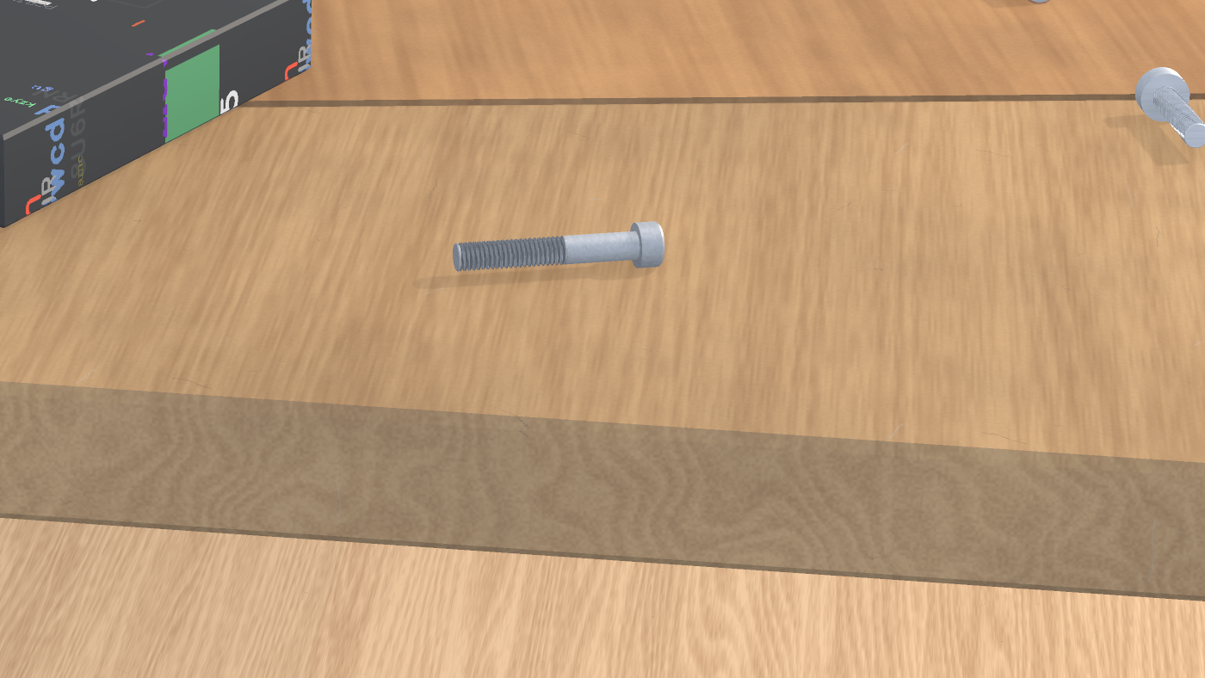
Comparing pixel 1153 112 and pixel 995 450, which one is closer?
pixel 995 450

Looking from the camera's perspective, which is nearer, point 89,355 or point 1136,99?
point 89,355

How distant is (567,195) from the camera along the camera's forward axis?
0.904 metres

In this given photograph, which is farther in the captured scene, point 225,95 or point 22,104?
point 225,95

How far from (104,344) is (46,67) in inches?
3.97

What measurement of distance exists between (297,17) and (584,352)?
6.37 inches

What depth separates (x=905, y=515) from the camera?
2.616ft

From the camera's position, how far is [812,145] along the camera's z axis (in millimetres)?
938

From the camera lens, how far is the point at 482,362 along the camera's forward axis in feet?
2.690

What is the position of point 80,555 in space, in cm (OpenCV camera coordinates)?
(-32.6, 13.5, 265.8)

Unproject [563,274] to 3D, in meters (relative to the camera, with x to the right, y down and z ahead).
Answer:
(-0.008, -0.013, 0.863)

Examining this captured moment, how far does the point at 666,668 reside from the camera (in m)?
2.550

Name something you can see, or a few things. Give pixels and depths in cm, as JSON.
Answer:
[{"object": "bolt", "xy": [1170, 104], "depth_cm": 95.0}]

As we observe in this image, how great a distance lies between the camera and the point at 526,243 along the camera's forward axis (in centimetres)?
85.9

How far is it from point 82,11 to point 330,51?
6.8cm

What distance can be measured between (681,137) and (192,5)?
0.112 meters

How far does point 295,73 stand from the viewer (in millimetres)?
960

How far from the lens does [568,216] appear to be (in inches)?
35.15
